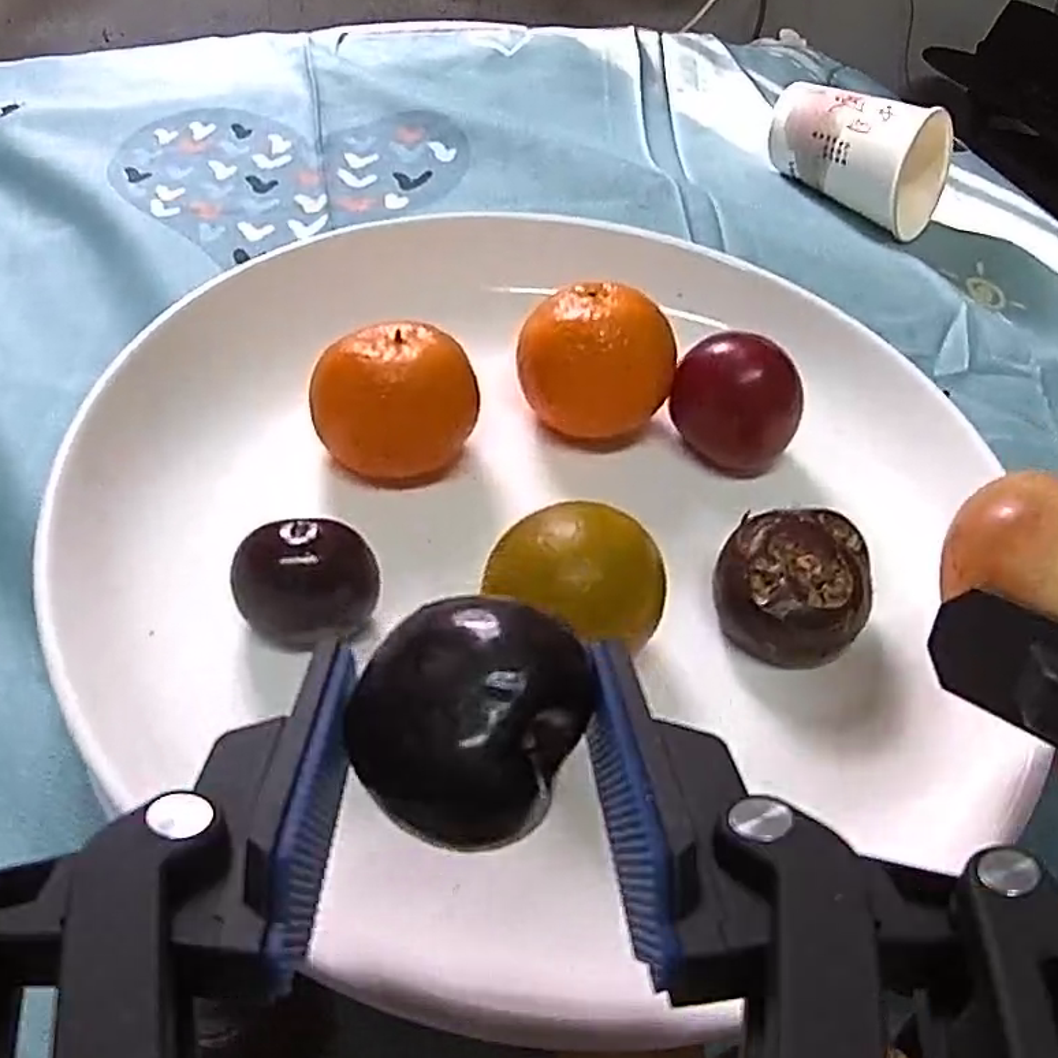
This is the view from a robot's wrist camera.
Suppose a laser rangefinder on the camera measures both. Which reflection returns later, the paper cup or the dark round fruit @ (302, 580)?
Answer: the paper cup
Sweeping your eyes across the image from left to right, which do you reach first, the dark round fruit @ (302, 580) or the paper cup?
Answer: the dark round fruit
Which side of the frame should the arm head for if it wants to touch the paper cup: right or left?
Answer: right
If a strip of tape covers one side edge of the picture far enough to hide the large dark fruit @ (462, 715) but not the dark round fruit @ (302, 580), which edge is it on: left or right?
Answer: right
With the large dark fruit @ (462, 715) in the right hand and the paper cup in the left, each pinched across its width, which hand has the larger gap between its fingers, right arm or left arm?
Answer: left arm
On a crowded shelf, which would be easier to squeeze into a gap, the paper cup or the dark round fruit @ (302, 580)?
Answer: the dark round fruit
